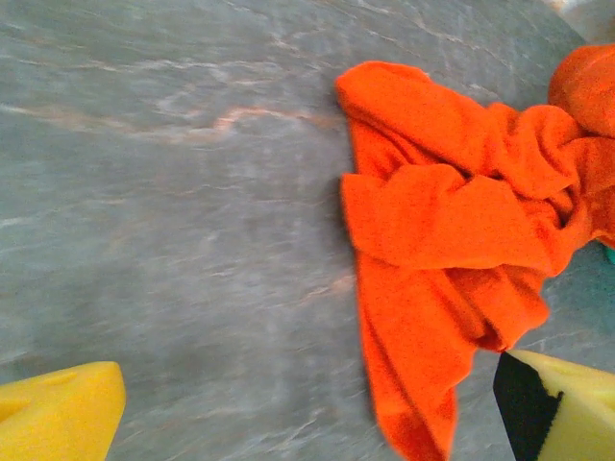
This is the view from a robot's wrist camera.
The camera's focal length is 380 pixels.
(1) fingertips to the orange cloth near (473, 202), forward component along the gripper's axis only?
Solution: 0.139 metres
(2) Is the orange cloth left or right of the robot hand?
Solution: right
